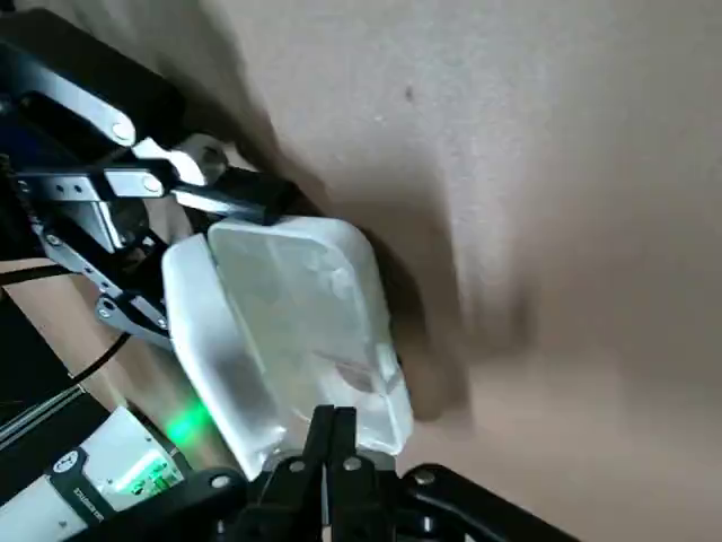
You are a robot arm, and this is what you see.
Of point (326, 288) and the box @ (288, 328), nearest the camera position is point (326, 288).
Relative to the camera, point (472, 295) sits at a depth of 5.4 inches.
Seen from the camera, point (73, 348) lies at a depth of 33.7 inches.
Relative to the camera, point (97, 106) sits at a depth of 5.3 inches.
Measured from the camera, the closer of point (675, 393) and point (288, 392) is point (675, 393).
